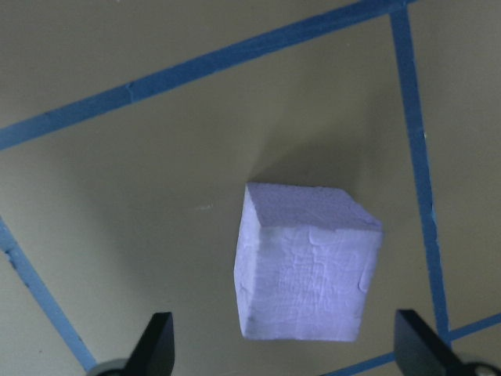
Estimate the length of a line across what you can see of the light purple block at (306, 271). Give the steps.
Real size ≈ 8.0 cm
Endpoints: (302, 340), (312, 187)
Apparent size = √((312 - 302)² + (340 - 187)²) = 153 px
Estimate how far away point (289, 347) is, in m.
0.26
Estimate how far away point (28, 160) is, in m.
0.19
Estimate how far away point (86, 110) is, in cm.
18.3
